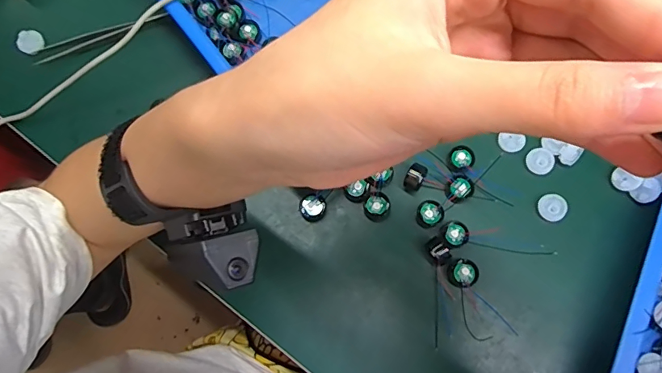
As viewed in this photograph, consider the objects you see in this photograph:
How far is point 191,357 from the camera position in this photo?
20.33 inches

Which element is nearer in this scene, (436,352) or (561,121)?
(561,121)

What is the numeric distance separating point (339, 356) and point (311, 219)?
10.6cm

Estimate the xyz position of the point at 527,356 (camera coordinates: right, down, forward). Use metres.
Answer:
(0.146, 0.126, 0.337)

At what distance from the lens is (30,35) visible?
1.320 ft

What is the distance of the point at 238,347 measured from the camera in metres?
0.535

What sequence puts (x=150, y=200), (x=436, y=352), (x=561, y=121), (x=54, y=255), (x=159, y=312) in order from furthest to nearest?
(x=159, y=312) > (x=436, y=352) > (x=54, y=255) > (x=150, y=200) > (x=561, y=121)

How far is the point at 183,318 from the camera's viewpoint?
1070 mm

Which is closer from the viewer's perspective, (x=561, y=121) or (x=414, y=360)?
(x=561, y=121)

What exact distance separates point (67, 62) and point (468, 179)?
362 mm

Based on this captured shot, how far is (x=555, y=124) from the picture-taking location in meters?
0.102

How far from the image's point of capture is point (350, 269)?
14.05 inches

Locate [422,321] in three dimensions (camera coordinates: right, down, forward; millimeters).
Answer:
(70, 103, 346)

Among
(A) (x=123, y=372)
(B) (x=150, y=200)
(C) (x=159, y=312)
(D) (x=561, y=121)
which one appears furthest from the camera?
(C) (x=159, y=312)

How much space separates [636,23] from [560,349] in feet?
0.983

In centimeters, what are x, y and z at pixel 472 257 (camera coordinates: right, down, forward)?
(10.8, 5.4, 34.6)

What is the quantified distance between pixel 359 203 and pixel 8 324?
0.240 meters

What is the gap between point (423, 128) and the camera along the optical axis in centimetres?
11.3

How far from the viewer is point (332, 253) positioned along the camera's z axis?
36.0 centimetres

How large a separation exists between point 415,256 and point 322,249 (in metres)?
0.073

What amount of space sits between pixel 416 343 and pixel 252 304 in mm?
129

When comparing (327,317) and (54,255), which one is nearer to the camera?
(54,255)

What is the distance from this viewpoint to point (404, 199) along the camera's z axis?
0.368m
